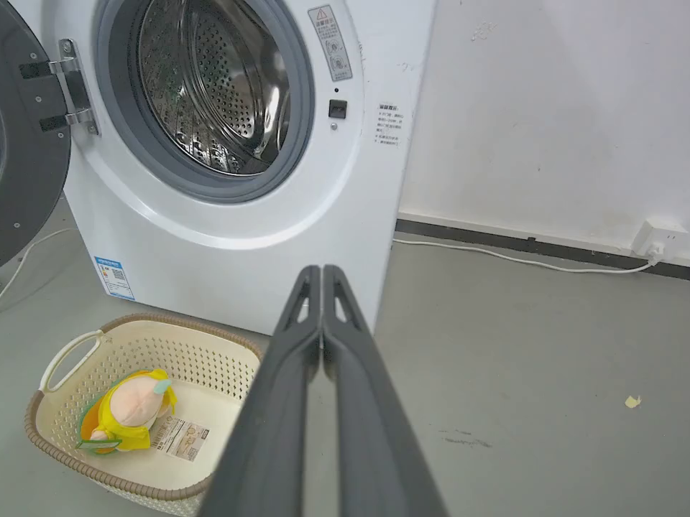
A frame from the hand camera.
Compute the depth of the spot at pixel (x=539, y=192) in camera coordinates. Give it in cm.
Roughly 98.1 centimeters
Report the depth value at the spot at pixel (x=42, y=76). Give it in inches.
Roughly 17.6 inches
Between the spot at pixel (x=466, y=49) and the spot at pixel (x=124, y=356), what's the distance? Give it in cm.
Roughly 95.8 centimeters
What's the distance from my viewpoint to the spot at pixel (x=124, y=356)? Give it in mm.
Roughly 570 millimeters
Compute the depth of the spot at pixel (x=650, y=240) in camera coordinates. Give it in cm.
Roughly 95.9 centimeters
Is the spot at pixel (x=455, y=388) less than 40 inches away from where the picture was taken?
Yes
